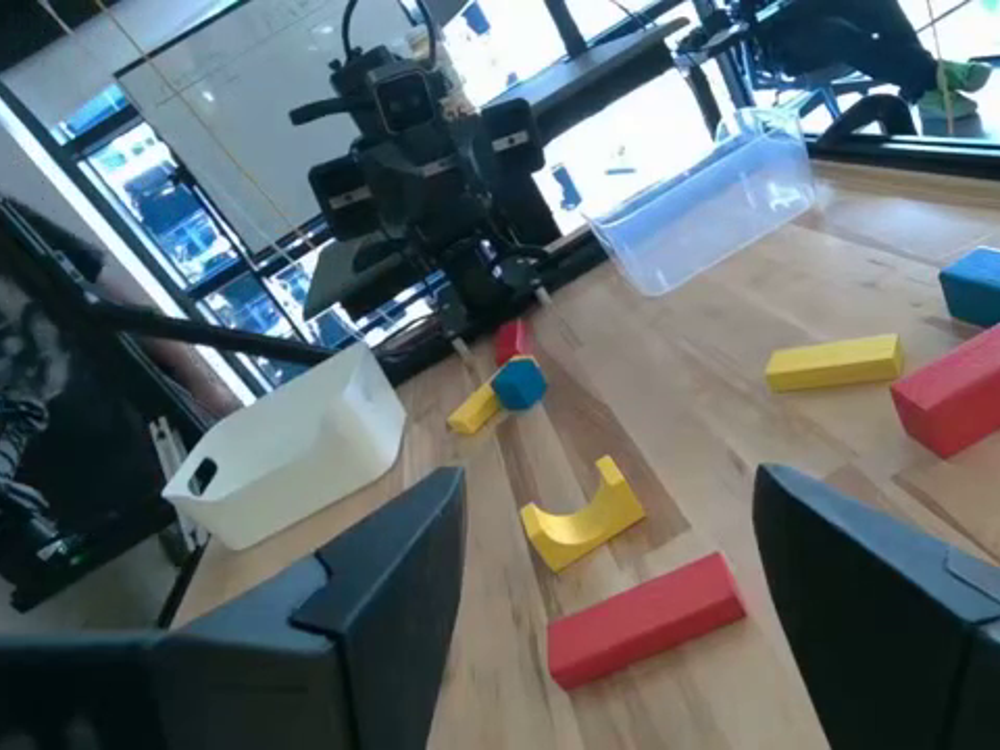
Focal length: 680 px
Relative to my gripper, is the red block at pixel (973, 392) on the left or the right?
Right.
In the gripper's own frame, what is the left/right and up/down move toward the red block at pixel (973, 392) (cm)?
Right: 17.2 cm and down: 5.4 cm.
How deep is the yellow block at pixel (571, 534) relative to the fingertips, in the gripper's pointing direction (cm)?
22.5 cm.
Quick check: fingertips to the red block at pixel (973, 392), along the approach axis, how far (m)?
0.176 m.
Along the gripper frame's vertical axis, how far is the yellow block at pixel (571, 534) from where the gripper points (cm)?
Down: 15.9 cm.
